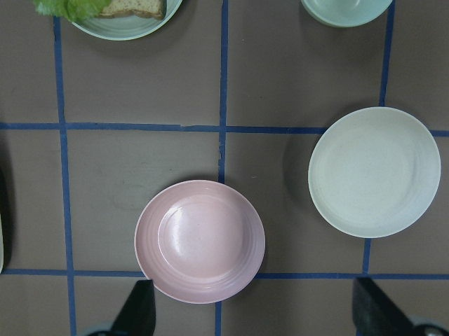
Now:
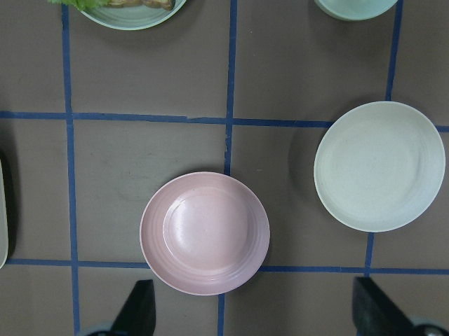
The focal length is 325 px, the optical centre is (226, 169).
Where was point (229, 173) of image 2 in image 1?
[223, 180]
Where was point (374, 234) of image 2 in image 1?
[371, 240]
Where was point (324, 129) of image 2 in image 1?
[318, 135]
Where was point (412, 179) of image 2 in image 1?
[407, 184]
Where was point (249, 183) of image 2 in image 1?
[243, 190]
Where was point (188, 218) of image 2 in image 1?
[183, 226]
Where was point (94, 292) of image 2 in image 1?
[90, 301]
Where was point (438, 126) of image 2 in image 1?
[432, 131]
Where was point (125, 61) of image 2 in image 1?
[117, 70]
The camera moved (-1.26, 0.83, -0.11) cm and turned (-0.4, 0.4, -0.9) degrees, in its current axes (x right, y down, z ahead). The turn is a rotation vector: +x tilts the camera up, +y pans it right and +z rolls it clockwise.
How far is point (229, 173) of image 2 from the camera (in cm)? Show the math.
In image 1: (223, 180)
Lens distortion: small
Corrected for the turn = (223, 180) rotated by (0.4, -0.4, 0.9) degrees = (221, 178)
Disparity in x = 221 - 229 = -8 px, too small to triangulate
Depth by eye: about 51.5 cm
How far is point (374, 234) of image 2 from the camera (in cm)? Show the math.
In image 1: (371, 240)
Lens distortion: small
Corrected for the turn = (371, 240) rotated by (0.4, -0.4, 0.9) degrees = (367, 240)
Disparity in x = 367 - 374 = -7 px, too small to triangulate
Depth by eye: about 53.7 cm
